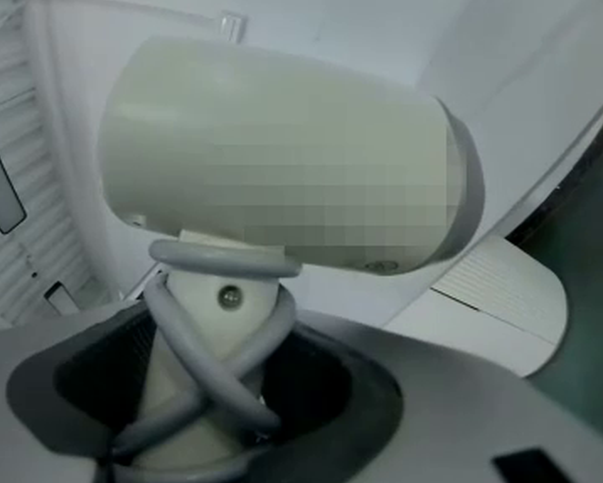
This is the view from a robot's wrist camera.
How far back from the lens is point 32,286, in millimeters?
1584 mm
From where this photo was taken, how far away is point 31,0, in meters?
0.380 m
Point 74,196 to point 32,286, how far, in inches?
43.8 in
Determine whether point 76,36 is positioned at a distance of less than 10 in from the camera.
no
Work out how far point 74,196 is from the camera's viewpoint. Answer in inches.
57.8 in
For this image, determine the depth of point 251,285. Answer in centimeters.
8.2 cm
